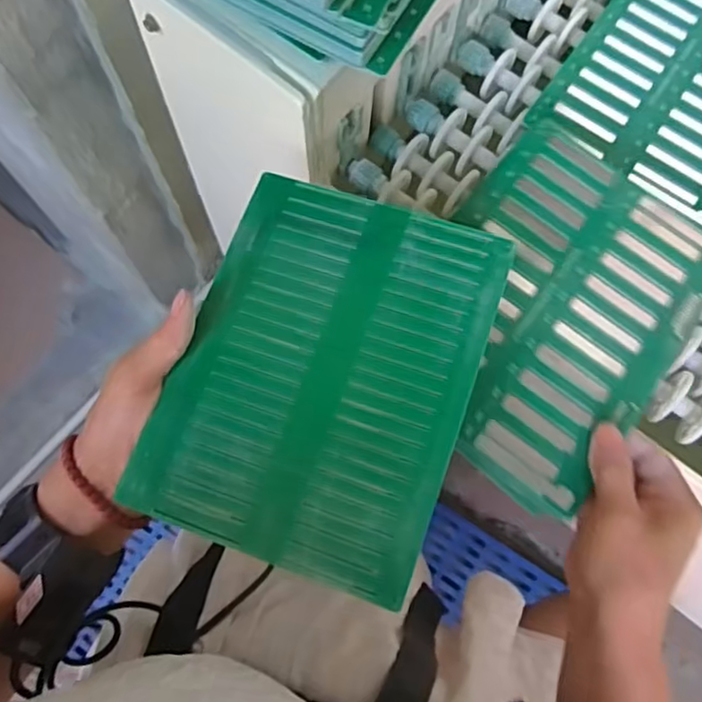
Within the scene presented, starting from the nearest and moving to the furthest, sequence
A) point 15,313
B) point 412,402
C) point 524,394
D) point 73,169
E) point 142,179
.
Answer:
point 412,402, point 524,394, point 73,169, point 142,179, point 15,313

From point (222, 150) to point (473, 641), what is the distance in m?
0.480

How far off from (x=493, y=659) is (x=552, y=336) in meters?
0.285

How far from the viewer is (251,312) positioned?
369mm

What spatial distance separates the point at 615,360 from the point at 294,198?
0.221 meters

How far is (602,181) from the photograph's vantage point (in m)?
0.433

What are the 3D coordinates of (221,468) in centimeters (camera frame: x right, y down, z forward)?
(-6.7, 6.1, 34.3)

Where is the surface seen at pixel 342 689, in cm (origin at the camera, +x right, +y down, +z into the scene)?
(-0.6, 22.1, 42.9)

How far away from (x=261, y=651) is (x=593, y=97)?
1.527 feet

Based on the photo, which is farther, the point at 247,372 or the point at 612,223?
the point at 612,223

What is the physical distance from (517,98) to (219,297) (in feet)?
0.975

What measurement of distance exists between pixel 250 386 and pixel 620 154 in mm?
323

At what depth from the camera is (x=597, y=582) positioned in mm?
361

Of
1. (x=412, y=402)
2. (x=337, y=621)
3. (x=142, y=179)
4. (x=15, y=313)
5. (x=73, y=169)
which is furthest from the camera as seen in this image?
(x=15, y=313)

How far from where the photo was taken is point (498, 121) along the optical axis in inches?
20.00

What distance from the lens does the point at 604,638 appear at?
1.183 ft

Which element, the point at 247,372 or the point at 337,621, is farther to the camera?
the point at 337,621

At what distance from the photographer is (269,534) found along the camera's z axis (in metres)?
0.328

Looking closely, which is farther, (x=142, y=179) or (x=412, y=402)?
(x=142, y=179)

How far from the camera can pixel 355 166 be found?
0.487m

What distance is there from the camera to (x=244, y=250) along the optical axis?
381 millimetres

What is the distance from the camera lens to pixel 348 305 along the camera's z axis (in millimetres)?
365

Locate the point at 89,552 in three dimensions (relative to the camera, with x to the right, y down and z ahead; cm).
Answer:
(-14.0, 10.8, 35.2)
